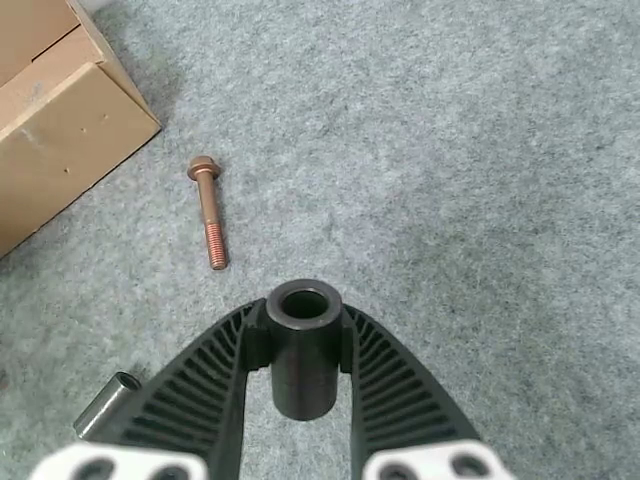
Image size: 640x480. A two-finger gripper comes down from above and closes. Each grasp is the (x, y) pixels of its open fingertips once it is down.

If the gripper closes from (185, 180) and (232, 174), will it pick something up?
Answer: Yes

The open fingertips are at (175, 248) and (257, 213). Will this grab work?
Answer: Yes

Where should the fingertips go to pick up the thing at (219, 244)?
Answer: [[190, 221], [237, 208]]

